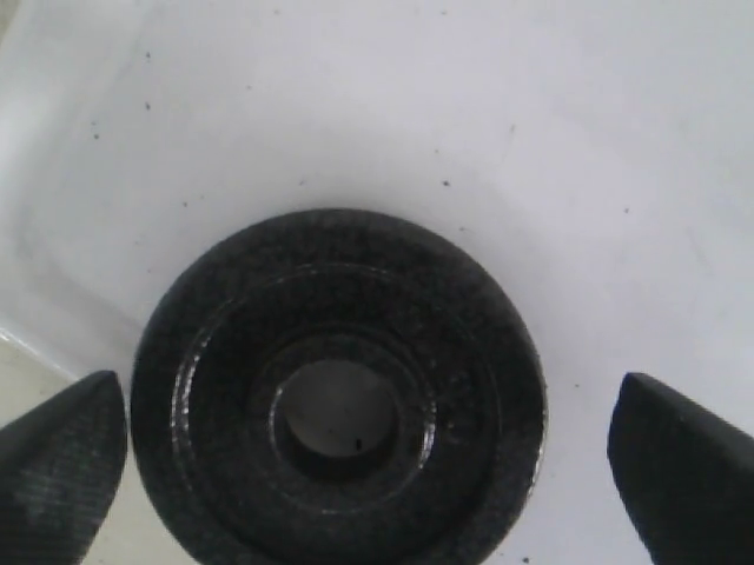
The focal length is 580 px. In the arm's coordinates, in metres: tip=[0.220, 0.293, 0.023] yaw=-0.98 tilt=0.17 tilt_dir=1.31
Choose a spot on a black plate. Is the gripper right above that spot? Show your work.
Black plate: pixel (341, 399)
Spot straight below the gripper: (377, 389)
Error right in the image ≈ -0.010 m
Error up in the image ≈ -0.009 m
Image right, in the arm's axes = (cos(yaw), sin(yaw)) = (cos(-0.98), sin(-0.98)) = (0.557, -0.830)
Image up, in the arm's axes = (-sin(yaw), cos(yaw)) = (0.830, 0.557)
Move = error right · image right + error up · image up = -0.010 · (0.557, -0.830) + (-0.009) · (0.830, 0.557) = (-0.013, 0.003) m
New position = tip + move = (0.220, 0.293) + (-0.013, 0.003) = (0.207, 0.296) m
Length of the move = √((-0.013)² + 0.003²) = 0.013 m
Lined up (within 0.02 m)? 0.013 < 0.02, so yes
